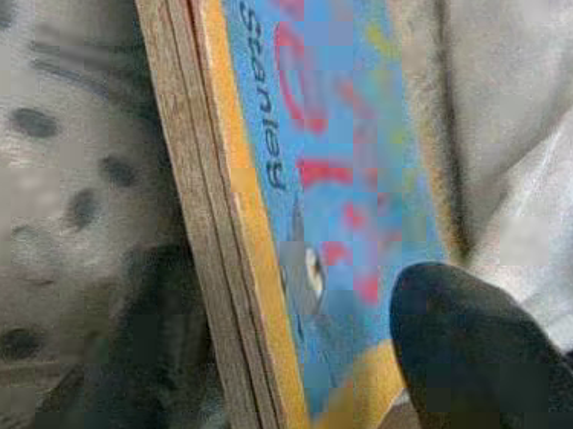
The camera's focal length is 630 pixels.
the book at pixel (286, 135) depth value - 11.3 cm
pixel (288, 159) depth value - 11.1 cm
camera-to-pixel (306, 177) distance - 11.8 cm
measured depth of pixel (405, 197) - 21.2 cm
